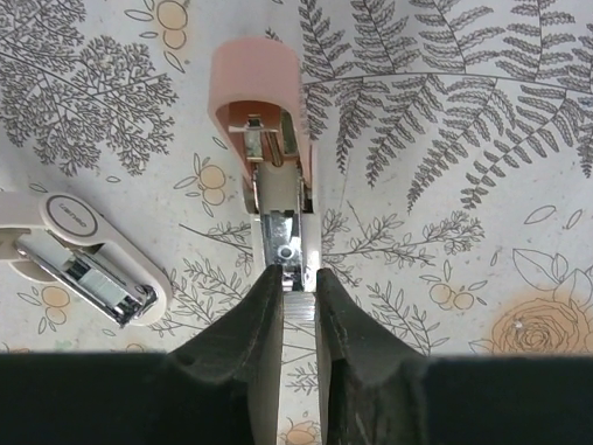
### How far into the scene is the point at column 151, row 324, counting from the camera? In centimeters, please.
20.8 centimeters.

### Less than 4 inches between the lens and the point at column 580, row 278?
Nope.

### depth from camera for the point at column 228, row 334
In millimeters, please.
89 millimeters.

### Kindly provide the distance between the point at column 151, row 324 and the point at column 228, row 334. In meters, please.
0.132 meters.

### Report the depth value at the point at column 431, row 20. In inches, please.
6.1 inches.

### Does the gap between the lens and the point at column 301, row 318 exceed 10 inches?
Nope.

